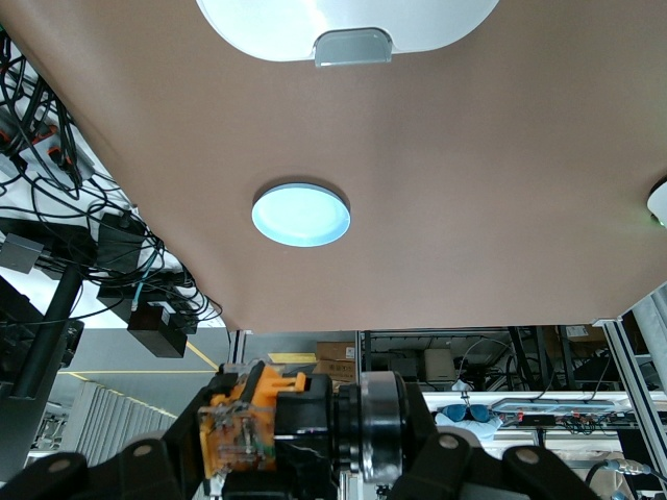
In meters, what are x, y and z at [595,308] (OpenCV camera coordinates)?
(0.768, 0.169, 1.182)

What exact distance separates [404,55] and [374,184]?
0.814ft

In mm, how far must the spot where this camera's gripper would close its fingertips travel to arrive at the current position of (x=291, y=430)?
41

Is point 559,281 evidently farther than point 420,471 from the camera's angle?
Yes

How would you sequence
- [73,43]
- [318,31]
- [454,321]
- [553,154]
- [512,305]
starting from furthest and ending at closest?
[454,321] → [512,305] → [553,154] → [73,43] → [318,31]

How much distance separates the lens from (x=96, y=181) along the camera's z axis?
0.726 m

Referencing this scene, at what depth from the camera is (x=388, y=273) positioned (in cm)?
100.1

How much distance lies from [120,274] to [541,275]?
1037mm

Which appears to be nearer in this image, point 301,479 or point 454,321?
point 301,479

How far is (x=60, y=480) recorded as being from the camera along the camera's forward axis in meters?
0.096

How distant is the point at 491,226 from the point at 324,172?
0.375 m

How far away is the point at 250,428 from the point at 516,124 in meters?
0.614

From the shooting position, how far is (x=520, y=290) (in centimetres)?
107.7

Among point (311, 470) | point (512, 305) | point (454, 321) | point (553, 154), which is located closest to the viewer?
point (311, 470)

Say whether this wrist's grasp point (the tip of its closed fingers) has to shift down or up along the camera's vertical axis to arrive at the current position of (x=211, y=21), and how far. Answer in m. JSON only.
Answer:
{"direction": "up", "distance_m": 0.248}

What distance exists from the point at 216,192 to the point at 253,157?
0.398 ft

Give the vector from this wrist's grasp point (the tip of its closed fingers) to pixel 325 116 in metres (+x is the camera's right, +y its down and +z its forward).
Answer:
(-0.004, -0.259, 0.428)

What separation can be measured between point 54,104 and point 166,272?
1.667 feet

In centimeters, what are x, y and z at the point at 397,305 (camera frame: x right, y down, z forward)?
(17.9, 15.7, 117.0)

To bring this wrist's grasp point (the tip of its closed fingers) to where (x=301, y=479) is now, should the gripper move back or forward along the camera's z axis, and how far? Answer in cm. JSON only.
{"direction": "back", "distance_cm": 3.8}

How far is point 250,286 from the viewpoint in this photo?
107.5cm

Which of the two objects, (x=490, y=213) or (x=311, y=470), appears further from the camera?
(x=490, y=213)

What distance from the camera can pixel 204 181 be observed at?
718mm

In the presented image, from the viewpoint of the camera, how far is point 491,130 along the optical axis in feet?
2.010

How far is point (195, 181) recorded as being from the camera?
71.8 cm

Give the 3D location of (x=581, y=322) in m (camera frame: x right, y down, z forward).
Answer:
(0.780, 0.225, 1.272)

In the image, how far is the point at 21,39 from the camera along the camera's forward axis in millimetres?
496
